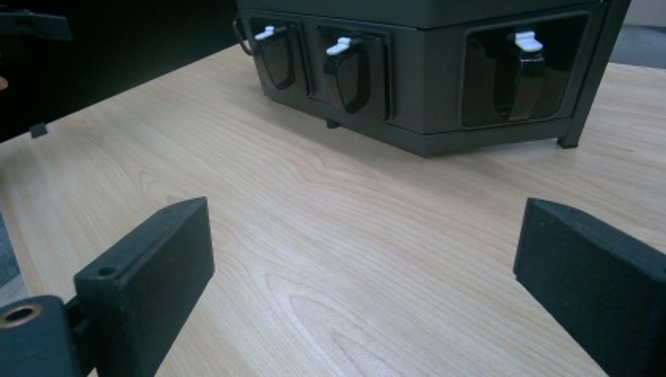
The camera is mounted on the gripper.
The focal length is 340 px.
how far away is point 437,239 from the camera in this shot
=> 279 mm
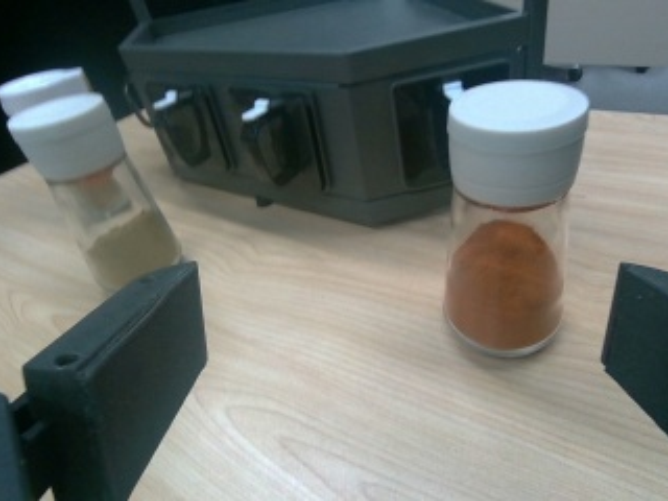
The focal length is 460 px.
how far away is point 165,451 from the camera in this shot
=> 264 mm
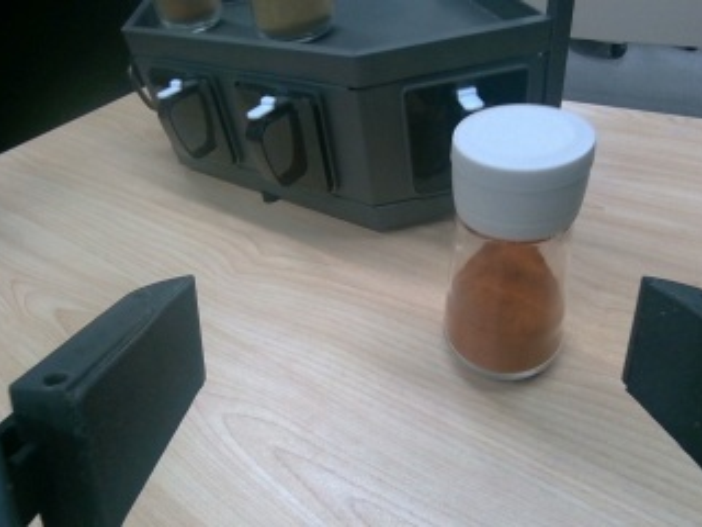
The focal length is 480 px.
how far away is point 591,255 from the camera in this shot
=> 361 mm
